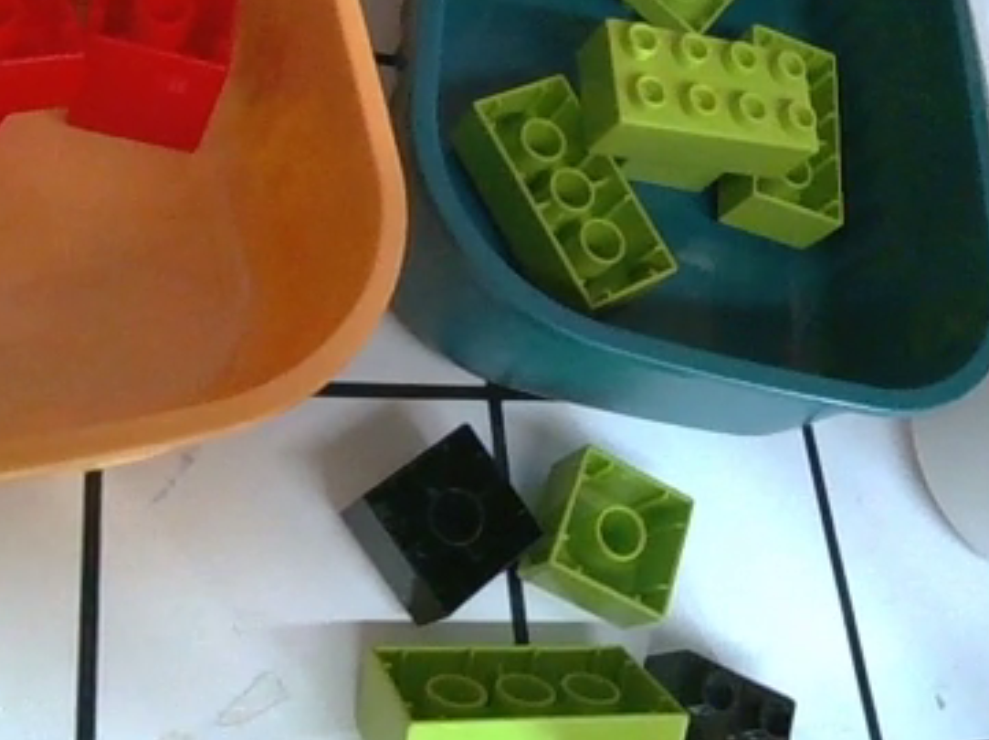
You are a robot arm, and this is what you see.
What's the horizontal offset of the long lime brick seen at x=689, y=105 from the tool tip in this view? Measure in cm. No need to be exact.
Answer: Right 6 cm
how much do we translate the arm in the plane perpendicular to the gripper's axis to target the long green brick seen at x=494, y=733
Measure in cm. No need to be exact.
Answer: Right 1 cm; down 10 cm
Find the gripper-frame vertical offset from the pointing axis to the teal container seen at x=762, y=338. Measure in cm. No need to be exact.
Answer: Down 9 cm
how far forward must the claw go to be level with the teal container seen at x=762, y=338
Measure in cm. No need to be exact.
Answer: 21 cm
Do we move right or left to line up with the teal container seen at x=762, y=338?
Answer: Right
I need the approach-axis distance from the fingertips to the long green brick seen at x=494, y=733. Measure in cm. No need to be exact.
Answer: 8 cm
